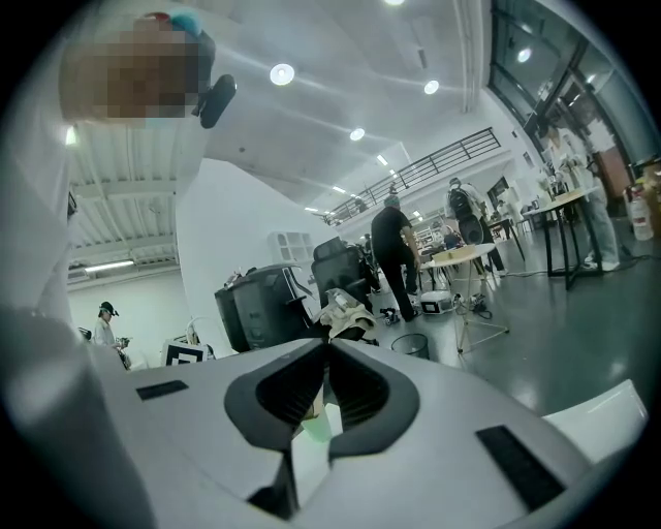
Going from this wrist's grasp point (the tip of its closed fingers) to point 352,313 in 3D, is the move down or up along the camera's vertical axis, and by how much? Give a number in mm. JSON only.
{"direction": "down", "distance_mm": 292}

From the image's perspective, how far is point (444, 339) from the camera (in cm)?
108.1

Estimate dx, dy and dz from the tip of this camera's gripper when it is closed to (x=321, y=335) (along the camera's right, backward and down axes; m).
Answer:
(-0.053, -0.975, 0.488)

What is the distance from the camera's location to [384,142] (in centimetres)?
502.1

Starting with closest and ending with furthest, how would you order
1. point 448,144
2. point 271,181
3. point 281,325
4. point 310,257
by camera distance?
point 281,325 → point 310,257 → point 448,144 → point 271,181

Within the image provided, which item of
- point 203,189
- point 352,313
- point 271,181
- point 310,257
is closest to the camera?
point 352,313

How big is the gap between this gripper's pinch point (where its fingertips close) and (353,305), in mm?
1201

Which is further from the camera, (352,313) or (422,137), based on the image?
(422,137)

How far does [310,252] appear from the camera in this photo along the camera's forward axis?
3.33 m

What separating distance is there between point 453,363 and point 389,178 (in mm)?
6471

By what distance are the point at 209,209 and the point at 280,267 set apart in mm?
1847

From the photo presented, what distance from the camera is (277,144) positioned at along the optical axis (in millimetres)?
4474

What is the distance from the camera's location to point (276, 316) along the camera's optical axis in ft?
3.82

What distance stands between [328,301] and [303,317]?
10.79 inches

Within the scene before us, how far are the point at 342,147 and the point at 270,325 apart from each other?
252.43 inches

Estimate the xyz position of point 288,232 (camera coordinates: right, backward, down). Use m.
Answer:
(-0.823, -3.032, -0.575)

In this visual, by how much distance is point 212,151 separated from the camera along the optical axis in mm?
3670

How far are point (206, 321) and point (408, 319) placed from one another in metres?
2.15

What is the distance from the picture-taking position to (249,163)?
4867mm

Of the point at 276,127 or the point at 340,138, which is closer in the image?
the point at 276,127

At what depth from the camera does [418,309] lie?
1.83m

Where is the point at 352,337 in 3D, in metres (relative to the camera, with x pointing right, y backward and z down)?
(0.137, -0.878, 0.455)

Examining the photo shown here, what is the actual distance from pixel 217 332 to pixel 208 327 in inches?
3.82

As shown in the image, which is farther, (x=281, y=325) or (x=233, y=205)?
(x=233, y=205)

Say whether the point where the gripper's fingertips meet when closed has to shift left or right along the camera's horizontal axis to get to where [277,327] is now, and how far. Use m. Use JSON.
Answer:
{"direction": "left", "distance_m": 0.407}

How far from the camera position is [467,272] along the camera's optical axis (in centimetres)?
241.4

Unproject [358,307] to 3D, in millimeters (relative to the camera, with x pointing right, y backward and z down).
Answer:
(213, -1106, 335)
